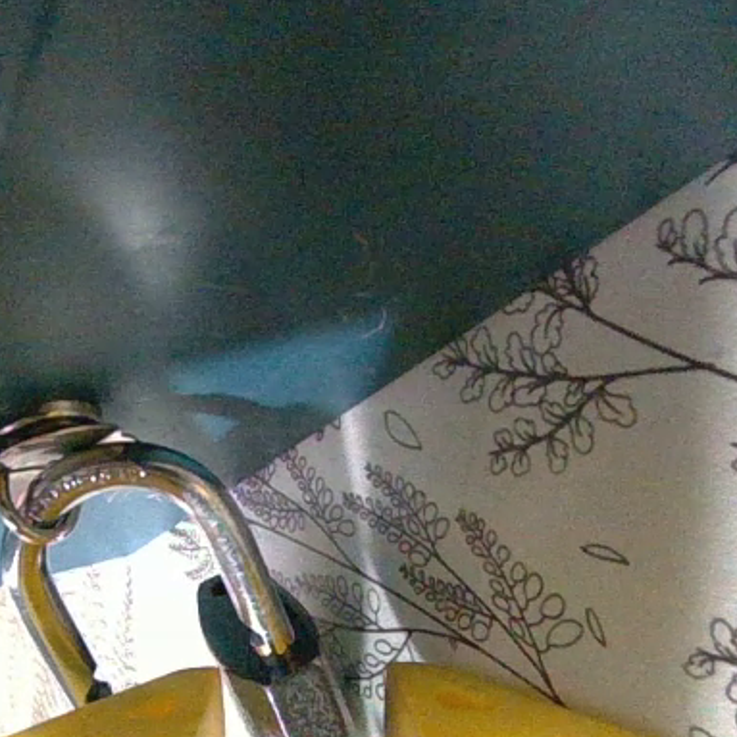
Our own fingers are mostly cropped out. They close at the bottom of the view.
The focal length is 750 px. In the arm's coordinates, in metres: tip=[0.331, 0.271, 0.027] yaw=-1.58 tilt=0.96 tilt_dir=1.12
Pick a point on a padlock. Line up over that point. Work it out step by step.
Padlock: at (253, 618)
Where the gripper would land: (305, 701)
Gap right in the picture ≈ -0.003 m
Gap up in the picture ≈ 0.011 m
Picture right, in the arm's axes = (cos(yaw), sin(yaw)) = (cos(-1.58), sin(-1.58)) = (-0.009, -1.000)
Picture up, in the arm's axes = (-sin(yaw), cos(yaw)) = (1.000, -0.009)
Move = gap right * picture right + gap up * picture up = -0.003 * (-0.009, -1.000) + 0.011 * (1.000, -0.009) = (0.011, 0.003) m
Goal = tip + move = (0.331, 0.271) + (0.011, 0.003) = (0.342, 0.274) m
Length of the move = sqrt(0.011^2 + 0.003^2) = 0.011 m
Lined up to begin with (within 0.02 m)? 0.011 < 0.02, so yes
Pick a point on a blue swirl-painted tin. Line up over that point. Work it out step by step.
Blue swirl-painted tin: at (253, 166)
Where the gripper would land: (305, 701)
Gap right in the picture ≈ 0.025 m (as if seen from straight overhead; perspective puts the point's pixel left of the landing spot)
Gap up in the picture ≈ 0.056 m
Picture right, in the arm's axes = (cos(yaw), sin(yaw)) = (cos(-1.58), sin(-1.58)) = (-0.009, -1.000)
Picture up, in the arm's axes = (-sin(yaw), cos(yaw)) = (1.000, -0.009)
Move = gap right * picture right + gap up * picture up = 0.025 * (-0.009, -1.000) + 0.056 * (1.000, -0.009) = (0.056, -0.026) m
Goal = tip + move = (0.331, 0.271) + (0.056, -0.026) = (0.387, 0.245) m
Length of the move = sqrt(0.056^2 + (-0.026)^2) = 0.062 m
Lined up to begin with (within 0.02 m)? 0.062 >= 0.02, so no
